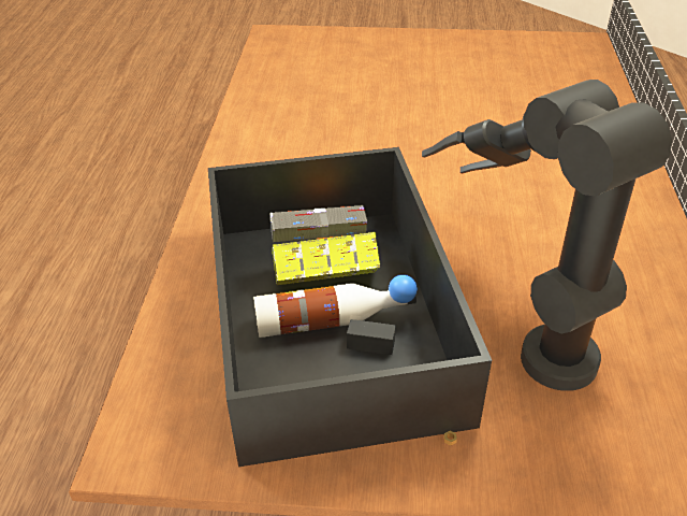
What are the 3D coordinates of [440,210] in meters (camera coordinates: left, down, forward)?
(-0.219, -0.108, 1.692)

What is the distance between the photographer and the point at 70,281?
8.029 feet

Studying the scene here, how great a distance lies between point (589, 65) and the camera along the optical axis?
7.244ft

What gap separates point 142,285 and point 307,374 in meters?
1.249

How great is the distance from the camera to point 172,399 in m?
1.298

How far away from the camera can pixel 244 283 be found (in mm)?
1512

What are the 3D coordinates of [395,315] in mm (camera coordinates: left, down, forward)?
(-100, 110, 1440)

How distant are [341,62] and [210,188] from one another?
0.917 meters

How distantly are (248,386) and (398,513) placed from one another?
347mm

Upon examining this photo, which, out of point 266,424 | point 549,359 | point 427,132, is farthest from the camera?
point 427,132

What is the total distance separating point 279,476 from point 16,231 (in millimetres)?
1852

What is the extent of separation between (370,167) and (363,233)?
188mm

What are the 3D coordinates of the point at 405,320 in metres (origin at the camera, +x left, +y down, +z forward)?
(-0.118, 0.120, 1.429)

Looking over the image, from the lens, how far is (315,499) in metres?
1.151

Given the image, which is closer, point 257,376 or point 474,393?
point 474,393

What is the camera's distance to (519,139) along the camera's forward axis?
50.54 inches

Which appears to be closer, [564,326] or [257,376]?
[564,326]

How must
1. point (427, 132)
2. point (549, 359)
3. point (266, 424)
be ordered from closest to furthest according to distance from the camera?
1. point (266, 424)
2. point (549, 359)
3. point (427, 132)

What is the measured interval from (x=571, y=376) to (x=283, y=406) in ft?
1.661

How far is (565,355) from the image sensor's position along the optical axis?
1281mm

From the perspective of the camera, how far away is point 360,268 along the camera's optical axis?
145.5 cm

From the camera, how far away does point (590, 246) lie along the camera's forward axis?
1124mm
